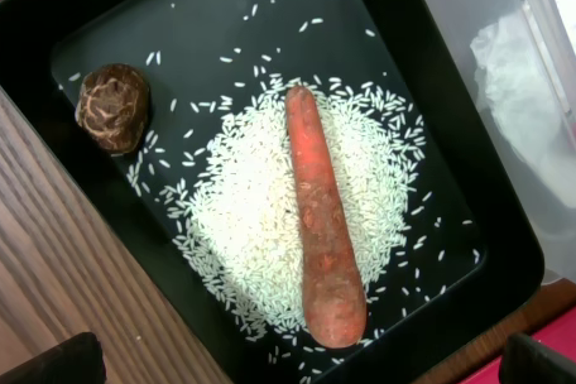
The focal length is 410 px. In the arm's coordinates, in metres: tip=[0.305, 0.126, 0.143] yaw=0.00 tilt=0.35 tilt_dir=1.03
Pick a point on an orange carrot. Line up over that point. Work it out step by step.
Orange carrot: pixel (334, 296)
Spot straight below the gripper: (256, 228)
Error right in the image ≈ 0.039 m
Error up in the image ≈ -0.033 m
Image right, in the arm's axes = (cos(yaw), sin(yaw)) = (cos(0.00), sin(0.00)) = (1.000, 0.000)
Image up, in the arm's axes = (-sin(yaw), cos(yaw)) = (0.000, 1.000)
Move = error right * image right + error up * image up = 0.039 * (1.000, 0.000) + (-0.033) * (0.000, 1.000) = (0.039, -0.033) m
New position = tip + move = (0.305, 0.126) + (0.039, -0.033) = (0.344, 0.093) m
Distance to move = sqrt(0.039^2 + (-0.033)^2) = 0.051 m
Lined up before the move (within 0.02 m)? 0.051 >= 0.02, so no
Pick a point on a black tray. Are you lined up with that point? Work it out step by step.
Black tray: pixel (39, 19)
Spot straight below the gripper: (256, 228)
Error right in the image ≈ -0.099 m
Error up in the image ≈ 0.104 m
Image right, in the arm's axes = (cos(yaw), sin(yaw)) = (cos(0.00), sin(0.00)) = (1.000, 0.000)
Image up, in the arm's axes = (-sin(yaw), cos(yaw)) = (0.000, 1.000)
Move = error right * image right + error up * image up = -0.099 * (1.000, 0.000) + 0.104 * (0.000, 1.000) = (-0.099, 0.104) m
New position = tip + move = (0.305, 0.126) + (-0.099, 0.104) = (0.206, 0.230) m
Distance to move = sqrt((-0.099)^2 + 0.104^2) = 0.144 m
Lined up (within 0.02 m)? 0.144 >= 0.02, so no
